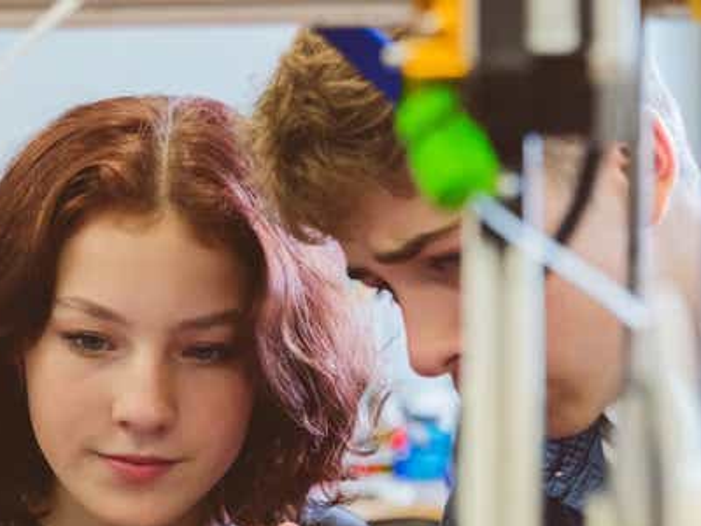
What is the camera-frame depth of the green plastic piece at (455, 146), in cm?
105.3
